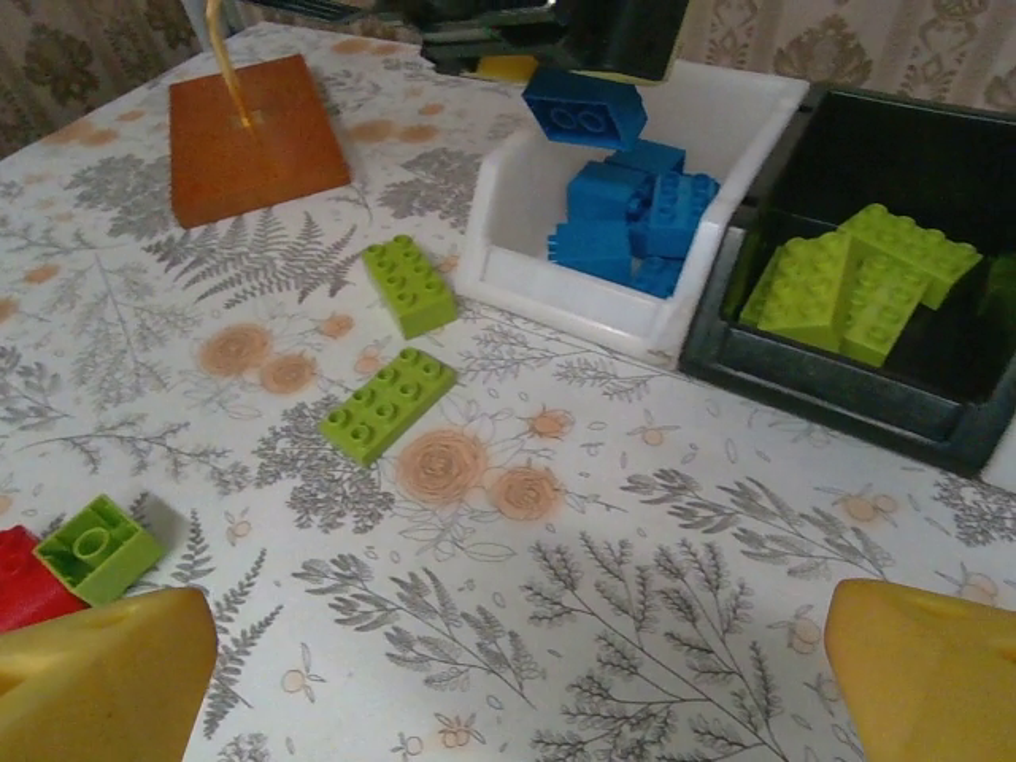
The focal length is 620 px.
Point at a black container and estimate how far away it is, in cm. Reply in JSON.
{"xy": [854, 150], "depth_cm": 33.4}
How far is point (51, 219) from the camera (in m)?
0.448
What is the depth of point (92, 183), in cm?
47.8
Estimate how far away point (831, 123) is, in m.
0.329
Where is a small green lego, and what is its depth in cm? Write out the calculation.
Position in the image: (389, 404)
Edges: (340, 449), (434, 357)
Apparent size = √((434 - 340)² + (449 - 357)²) = 132 px
Actual size ≈ 6.4 cm
Depth = focal length × actual size / apparent size = 620 × 6.4 / 132 = 30.1 cm
